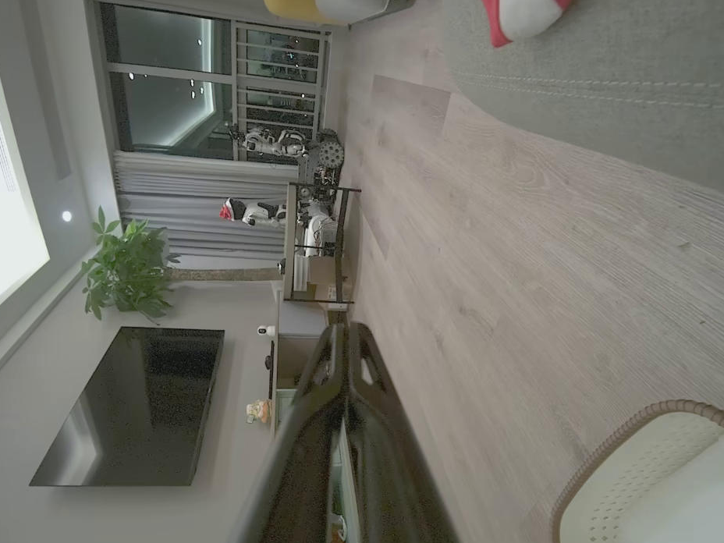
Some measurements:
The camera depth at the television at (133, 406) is 2.13m.
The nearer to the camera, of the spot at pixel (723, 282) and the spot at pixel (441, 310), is the spot at pixel (723, 282).
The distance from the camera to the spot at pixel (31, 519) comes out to 1.63m.
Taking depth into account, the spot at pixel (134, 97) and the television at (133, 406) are 2.87m apart.
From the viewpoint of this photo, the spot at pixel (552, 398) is 0.72m away.
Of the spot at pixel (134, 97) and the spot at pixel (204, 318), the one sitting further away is the spot at pixel (134, 97).
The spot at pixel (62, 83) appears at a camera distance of 3.14m.
